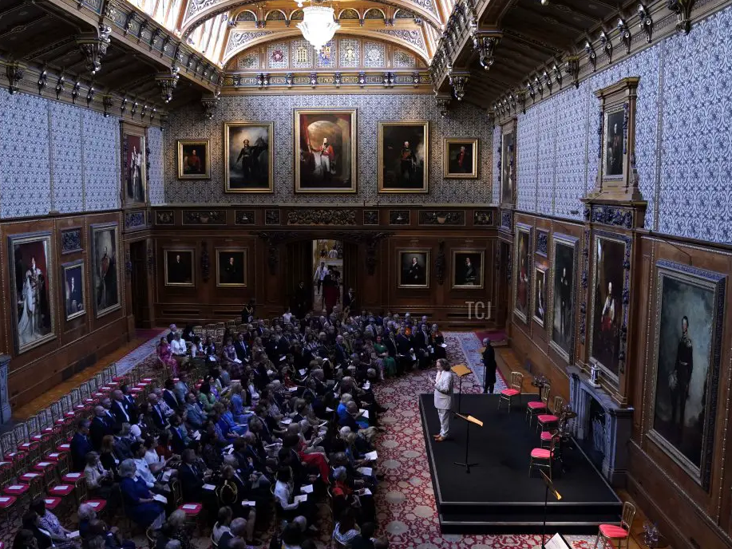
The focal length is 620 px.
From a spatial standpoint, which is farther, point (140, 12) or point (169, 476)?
point (140, 12)

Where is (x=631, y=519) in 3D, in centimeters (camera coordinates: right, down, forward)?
(340, 313, 815)

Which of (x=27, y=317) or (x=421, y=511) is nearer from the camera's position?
(x=421, y=511)

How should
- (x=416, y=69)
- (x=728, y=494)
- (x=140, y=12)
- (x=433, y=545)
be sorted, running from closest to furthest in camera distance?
(x=728, y=494) → (x=433, y=545) → (x=140, y=12) → (x=416, y=69)

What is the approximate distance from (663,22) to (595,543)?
7200 millimetres

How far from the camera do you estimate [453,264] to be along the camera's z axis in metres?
21.7

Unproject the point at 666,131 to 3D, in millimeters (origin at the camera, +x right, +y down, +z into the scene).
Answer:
(4147, -1979, 8654)

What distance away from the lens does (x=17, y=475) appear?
9349 millimetres

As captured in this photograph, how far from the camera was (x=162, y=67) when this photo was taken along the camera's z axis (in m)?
16.2

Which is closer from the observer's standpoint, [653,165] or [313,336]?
[653,165]

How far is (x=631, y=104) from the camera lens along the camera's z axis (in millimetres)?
9667

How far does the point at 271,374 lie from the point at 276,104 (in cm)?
1143

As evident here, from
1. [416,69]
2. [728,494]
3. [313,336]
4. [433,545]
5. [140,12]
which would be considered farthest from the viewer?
[416,69]

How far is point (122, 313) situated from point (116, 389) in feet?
25.9

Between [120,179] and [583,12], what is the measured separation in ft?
46.2

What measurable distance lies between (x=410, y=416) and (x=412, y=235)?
924 centimetres

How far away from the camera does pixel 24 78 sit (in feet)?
43.8

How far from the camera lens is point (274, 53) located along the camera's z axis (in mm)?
21700

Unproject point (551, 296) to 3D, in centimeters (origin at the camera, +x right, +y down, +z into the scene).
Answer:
(420, 49, 1420)

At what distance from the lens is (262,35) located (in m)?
21.1

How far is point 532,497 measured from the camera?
9.33 m

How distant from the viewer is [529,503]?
9123 millimetres

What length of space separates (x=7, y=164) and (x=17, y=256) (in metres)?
1.97
